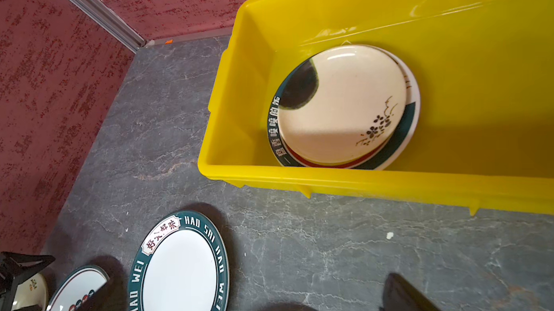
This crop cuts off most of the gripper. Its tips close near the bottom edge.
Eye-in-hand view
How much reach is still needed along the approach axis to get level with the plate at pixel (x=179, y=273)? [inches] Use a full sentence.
Looking down the gripper's axis, the fingertips are behind the plate at pixel (x=179, y=273) by 7.8 inches.

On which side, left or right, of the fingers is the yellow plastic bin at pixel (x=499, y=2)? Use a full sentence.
In this image, the yellow plastic bin at pixel (x=499, y=2) sits on the gripper's right.

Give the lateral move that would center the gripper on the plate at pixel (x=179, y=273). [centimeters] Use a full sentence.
The lateral move that lines the hand up with the plate at pixel (x=179, y=273) is 10.2 centimeters left.

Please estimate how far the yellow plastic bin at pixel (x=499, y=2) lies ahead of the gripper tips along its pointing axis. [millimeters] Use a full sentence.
To be level with the yellow plastic bin at pixel (x=499, y=2), the gripper must still advance 266 millimeters.

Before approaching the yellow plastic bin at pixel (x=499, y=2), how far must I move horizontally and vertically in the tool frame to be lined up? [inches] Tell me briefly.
You'd move 10.7 inches right and 3.4 inches up.

